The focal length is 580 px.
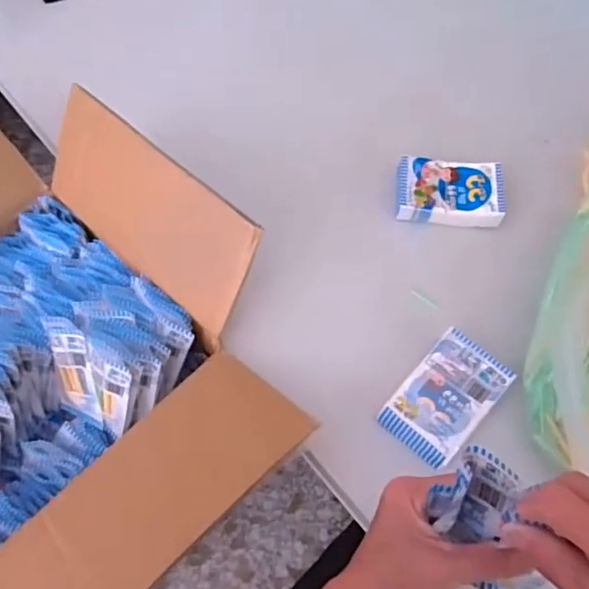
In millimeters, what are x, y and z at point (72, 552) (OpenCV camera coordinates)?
(-161, 188, 424)

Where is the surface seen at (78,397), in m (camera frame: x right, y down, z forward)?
(-0.208, 0.100, 0.563)

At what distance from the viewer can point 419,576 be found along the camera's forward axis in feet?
1.115

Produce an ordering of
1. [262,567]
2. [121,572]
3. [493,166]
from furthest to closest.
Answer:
[262,567]
[493,166]
[121,572]

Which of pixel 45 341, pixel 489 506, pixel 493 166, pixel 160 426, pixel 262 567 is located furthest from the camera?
pixel 262 567

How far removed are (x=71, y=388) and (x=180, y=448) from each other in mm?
156

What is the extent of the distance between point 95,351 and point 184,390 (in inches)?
3.45

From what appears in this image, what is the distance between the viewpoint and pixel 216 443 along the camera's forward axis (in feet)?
1.524

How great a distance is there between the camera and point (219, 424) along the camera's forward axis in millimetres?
476

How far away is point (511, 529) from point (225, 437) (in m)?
0.232

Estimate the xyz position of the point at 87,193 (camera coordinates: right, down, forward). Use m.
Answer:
(-0.214, -0.104, 0.603)

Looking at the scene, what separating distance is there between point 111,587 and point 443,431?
281 millimetres

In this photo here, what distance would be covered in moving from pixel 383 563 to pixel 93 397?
32.4cm

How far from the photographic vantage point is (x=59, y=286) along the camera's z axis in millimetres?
590

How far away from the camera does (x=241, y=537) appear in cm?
109.3

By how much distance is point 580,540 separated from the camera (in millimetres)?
269

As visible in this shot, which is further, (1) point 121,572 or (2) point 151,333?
(2) point 151,333

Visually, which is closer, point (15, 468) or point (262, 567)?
point (15, 468)

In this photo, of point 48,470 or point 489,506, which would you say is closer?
point 489,506

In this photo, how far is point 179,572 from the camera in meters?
1.063

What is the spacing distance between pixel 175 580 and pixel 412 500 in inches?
33.80

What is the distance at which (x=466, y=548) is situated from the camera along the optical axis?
34.6cm

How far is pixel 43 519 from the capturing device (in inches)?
17.74
